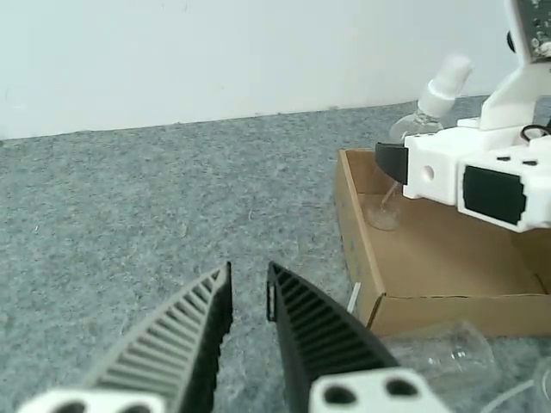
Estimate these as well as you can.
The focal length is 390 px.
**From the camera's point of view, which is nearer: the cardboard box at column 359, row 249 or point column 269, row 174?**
cardboard box at column 359, row 249

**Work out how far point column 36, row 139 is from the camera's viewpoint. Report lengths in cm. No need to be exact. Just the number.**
50

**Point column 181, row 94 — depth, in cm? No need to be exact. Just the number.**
54

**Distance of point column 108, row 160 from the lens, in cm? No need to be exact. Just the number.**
47

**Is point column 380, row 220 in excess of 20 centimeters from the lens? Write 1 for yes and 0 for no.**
1

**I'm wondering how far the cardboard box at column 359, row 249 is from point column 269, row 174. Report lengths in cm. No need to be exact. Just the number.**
18

